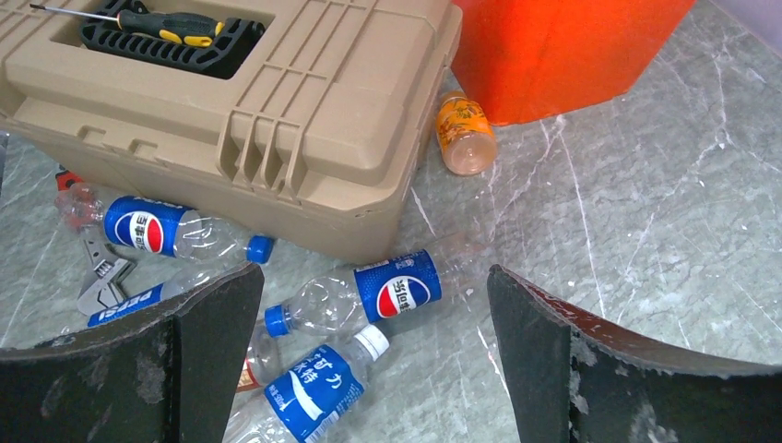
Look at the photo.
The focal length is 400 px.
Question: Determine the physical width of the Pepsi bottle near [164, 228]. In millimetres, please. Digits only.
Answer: 55

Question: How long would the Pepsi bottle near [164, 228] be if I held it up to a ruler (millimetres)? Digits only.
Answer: 241

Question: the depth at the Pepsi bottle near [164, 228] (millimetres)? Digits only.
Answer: 417

